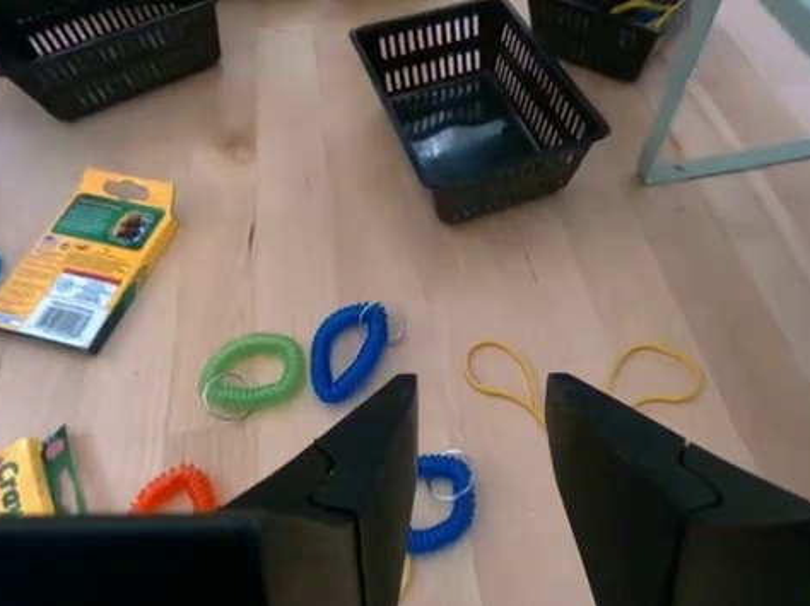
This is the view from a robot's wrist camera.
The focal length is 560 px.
**Question:** In a swap of the blue coil at pixel column 346, row 347 and the orange coil at pixel column 175, row 490, is the blue coil at pixel column 346, row 347's trip across the image toward the left or right?
**Answer:** Left

**Question:** Would a robot that believes the orange coil at pixel column 175, row 490 is further left than the blue coil at pixel column 346, row 347 in this view be mistaken?
**Answer:** No

